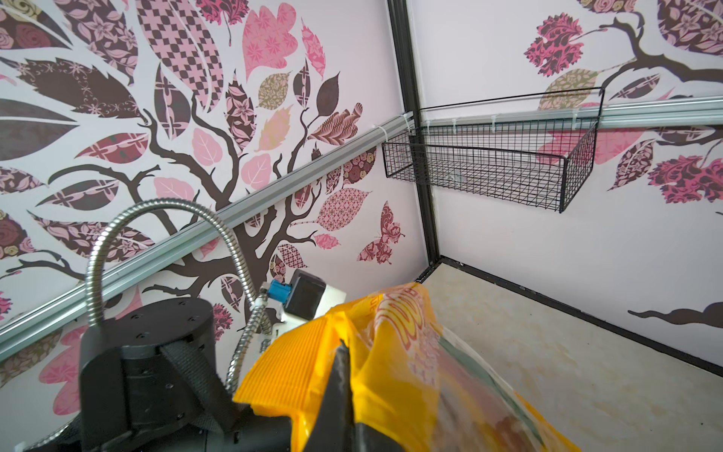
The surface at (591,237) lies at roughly 52.6 centimeters from the camera.
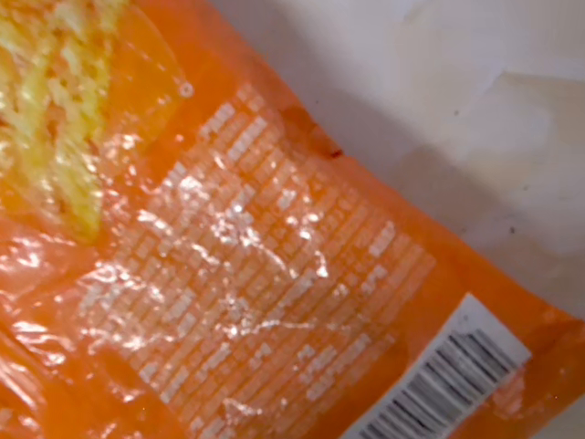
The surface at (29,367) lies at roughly 9.9 centimeters from the camera.
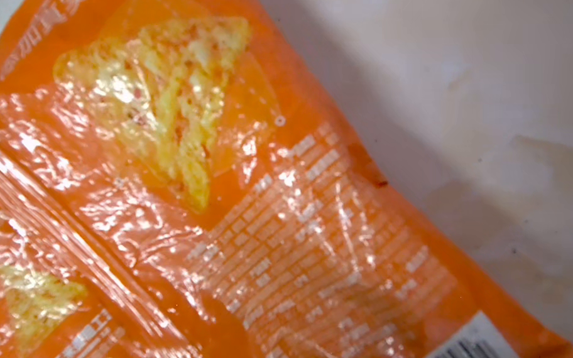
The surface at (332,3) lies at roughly 10.7 centimeters from the camera.
